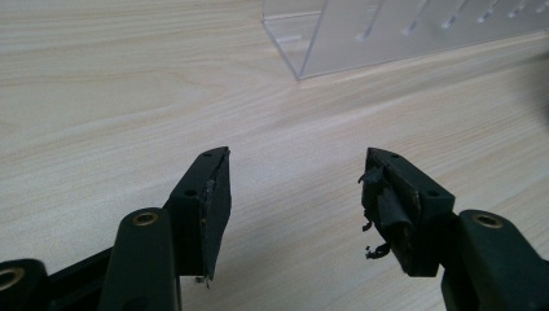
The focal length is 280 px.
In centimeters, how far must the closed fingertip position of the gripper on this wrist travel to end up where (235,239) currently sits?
4.3

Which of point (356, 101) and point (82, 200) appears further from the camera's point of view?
point (356, 101)

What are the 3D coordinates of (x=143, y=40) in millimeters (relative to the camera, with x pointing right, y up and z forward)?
(-85, 74, 180)

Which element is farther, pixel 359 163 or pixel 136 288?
pixel 359 163

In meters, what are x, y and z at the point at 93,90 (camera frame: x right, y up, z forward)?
(-0.100, 0.036, 0.155)

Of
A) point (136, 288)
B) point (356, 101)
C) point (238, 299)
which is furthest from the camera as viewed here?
point (356, 101)

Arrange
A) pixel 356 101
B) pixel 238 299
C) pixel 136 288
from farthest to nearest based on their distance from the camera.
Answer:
pixel 356 101
pixel 238 299
pixel 136 288

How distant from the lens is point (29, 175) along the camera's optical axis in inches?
4.93

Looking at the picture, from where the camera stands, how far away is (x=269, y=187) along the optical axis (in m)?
0.143

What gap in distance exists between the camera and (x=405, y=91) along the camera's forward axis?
7.87 inches

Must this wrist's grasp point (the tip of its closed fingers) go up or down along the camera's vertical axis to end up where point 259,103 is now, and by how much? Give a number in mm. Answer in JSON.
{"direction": "up", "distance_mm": 39}

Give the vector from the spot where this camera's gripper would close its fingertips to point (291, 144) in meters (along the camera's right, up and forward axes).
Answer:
(0.000, 0.014, 0.046)

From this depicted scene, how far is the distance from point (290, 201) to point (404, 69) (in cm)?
14.6

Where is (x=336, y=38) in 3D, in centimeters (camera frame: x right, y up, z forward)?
(3.6, 6.9, 16.5)

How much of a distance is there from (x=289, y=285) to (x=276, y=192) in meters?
0.044

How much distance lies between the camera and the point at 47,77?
0.154 metres

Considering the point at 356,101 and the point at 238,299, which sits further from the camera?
the point at 356,101

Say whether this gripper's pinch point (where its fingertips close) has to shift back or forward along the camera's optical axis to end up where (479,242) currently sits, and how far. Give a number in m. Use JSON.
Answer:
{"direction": "back", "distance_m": 0.058}

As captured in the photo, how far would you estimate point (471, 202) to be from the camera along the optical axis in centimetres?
16.0

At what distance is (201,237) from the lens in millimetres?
72

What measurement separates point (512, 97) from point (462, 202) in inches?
4.85

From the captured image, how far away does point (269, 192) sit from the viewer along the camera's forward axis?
0.464 feet

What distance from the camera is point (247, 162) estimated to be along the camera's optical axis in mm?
148

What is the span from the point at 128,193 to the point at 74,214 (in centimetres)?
2.2

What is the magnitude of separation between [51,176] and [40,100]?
0.047m

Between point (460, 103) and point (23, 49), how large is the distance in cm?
28.4

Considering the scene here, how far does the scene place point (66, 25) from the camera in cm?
17.6
